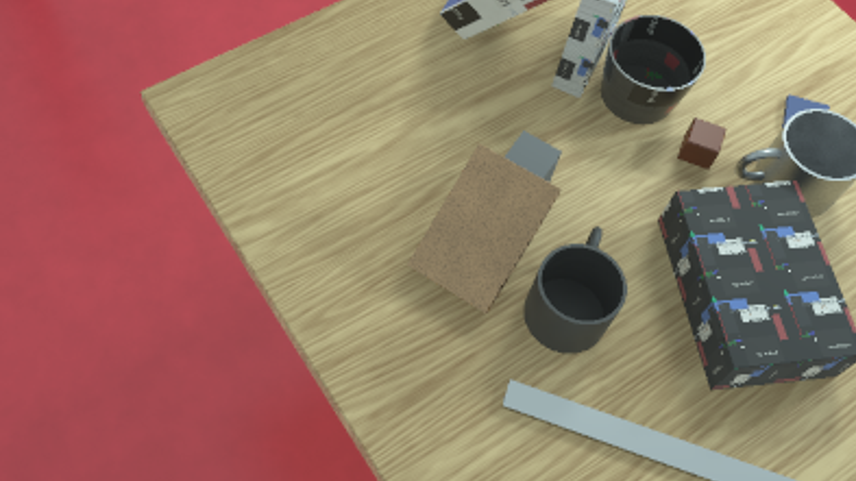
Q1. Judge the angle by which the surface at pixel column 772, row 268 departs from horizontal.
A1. 0°

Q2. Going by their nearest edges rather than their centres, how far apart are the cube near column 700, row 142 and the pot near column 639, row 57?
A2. 24 millimetres

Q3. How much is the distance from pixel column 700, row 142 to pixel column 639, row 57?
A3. 140 millimetres

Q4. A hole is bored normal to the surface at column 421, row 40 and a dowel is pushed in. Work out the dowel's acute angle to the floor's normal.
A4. 0°

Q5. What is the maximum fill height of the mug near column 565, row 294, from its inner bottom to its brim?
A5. 72 millimetres

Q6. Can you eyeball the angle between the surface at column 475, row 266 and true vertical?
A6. 61°

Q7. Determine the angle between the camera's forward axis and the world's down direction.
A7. 28°

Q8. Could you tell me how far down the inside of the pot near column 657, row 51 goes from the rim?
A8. 75 millimetres

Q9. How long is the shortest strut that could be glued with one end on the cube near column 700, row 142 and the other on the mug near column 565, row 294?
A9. 162 millimetres

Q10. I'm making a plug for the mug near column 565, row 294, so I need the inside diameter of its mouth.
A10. 77 millimetres

